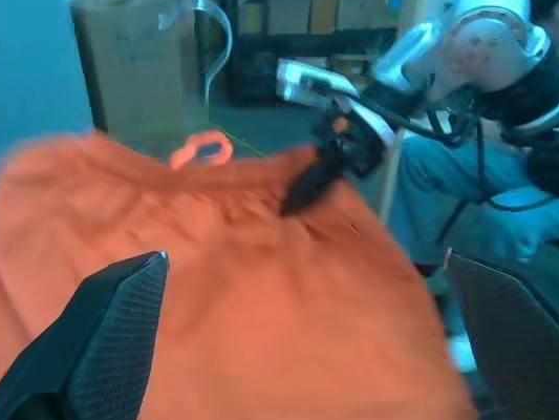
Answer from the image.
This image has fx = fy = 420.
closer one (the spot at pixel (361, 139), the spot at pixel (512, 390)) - The spot at pixel (512, 390).
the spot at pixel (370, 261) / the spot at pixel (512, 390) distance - 31.2 cm.
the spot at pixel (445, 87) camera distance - 35.7 cm.
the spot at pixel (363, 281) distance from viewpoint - 36.4 cm.
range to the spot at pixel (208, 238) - 37.4 cm.
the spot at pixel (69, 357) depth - 6.0 cm.
